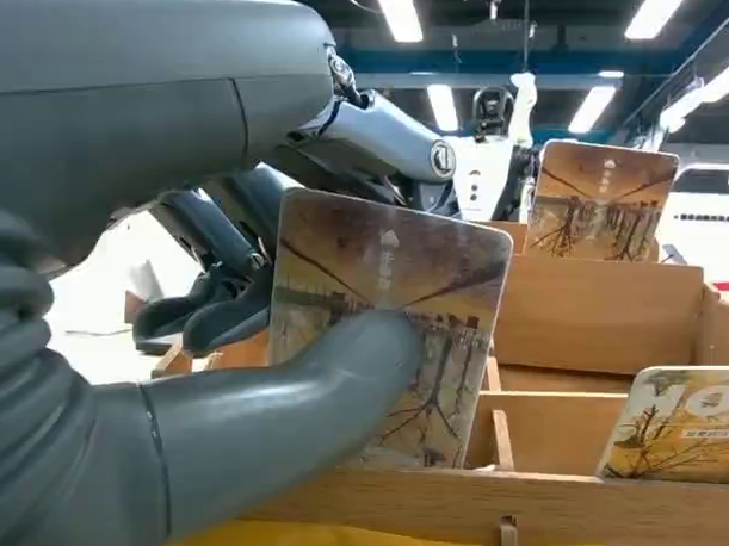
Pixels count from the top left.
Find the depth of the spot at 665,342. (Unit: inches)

9.4 in

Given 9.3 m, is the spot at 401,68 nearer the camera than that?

yes

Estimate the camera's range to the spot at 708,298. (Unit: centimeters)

22.6 cm

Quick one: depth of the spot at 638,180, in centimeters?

22.1 cm

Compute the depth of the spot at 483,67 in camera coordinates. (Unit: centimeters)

420.6 cm

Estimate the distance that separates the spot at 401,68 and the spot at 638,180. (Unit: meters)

4.413 m

